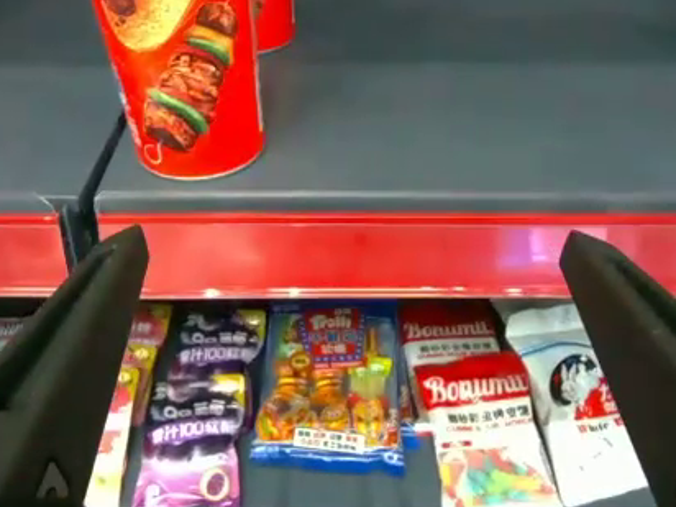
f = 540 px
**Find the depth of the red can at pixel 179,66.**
About 8.6 in.

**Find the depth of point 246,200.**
About 9.6 in.

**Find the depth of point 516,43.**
About 14.7 in.

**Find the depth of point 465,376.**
About 23.8 in.

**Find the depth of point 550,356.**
About 24.3 in.

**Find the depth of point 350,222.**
About 9.5 in.

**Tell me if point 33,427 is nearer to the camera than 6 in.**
Yes.

